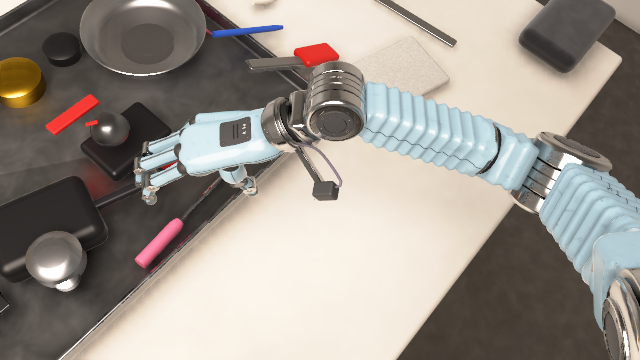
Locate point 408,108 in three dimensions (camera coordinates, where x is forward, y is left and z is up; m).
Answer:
(0.633, -0.099, 0.080)

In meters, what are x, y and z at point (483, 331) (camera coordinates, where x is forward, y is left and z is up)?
(1.638, -0.473, -0.438)

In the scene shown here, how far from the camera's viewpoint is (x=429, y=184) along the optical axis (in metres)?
1.016

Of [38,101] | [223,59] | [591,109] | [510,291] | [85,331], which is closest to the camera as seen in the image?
[85,331]

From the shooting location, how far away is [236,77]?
1.062m

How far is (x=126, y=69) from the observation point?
102.2cm

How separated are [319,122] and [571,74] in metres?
0.786

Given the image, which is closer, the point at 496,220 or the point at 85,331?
the point at 85,331

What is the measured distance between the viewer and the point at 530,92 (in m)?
1.142

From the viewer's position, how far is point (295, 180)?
986 millimetres

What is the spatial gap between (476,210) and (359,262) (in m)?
0.238

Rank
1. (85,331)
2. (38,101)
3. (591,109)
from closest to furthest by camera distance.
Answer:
1. (85,331)
2. (38,101)
3. (591,109)

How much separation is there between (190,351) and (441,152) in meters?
0.473

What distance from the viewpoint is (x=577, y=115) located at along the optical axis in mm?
1131

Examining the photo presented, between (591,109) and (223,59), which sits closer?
(223,59)

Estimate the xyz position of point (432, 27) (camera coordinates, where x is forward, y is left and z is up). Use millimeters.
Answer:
(1179, -234, 317)

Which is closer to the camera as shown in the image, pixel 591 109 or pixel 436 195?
pixel 436 195

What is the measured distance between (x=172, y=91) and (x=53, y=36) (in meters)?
0.235

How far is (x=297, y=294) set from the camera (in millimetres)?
895

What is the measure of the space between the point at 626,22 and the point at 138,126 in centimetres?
210.1

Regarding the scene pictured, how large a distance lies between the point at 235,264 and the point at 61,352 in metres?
0.276

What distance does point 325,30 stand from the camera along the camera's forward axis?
1.150m

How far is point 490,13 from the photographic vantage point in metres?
1.229
